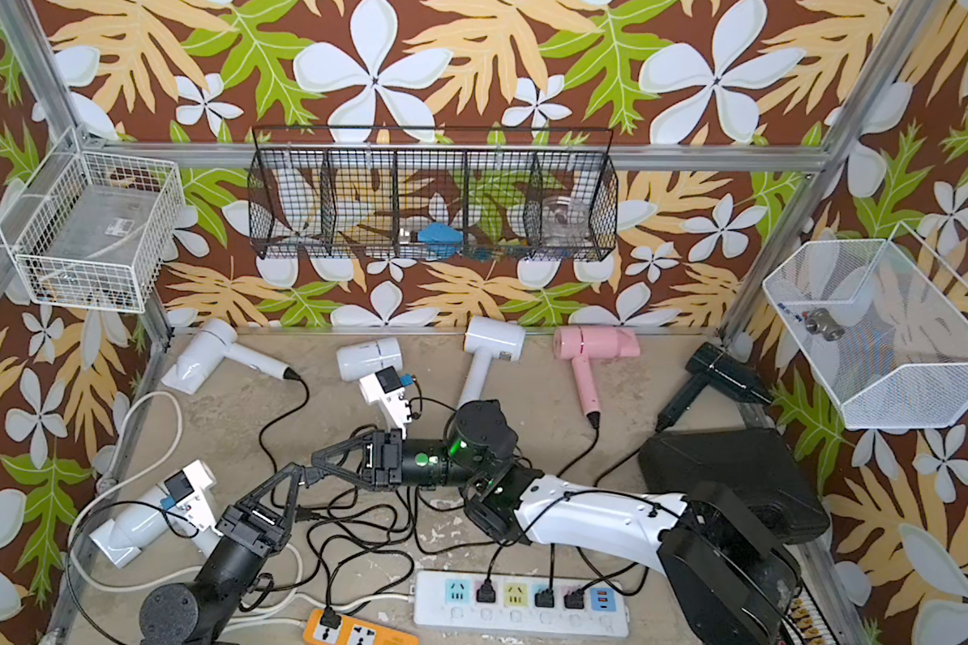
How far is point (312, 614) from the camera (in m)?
0.84
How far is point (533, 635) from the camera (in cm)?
84.6
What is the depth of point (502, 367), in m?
1.16
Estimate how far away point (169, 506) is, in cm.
67.1
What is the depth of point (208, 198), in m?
1.03
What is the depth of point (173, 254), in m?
1.12
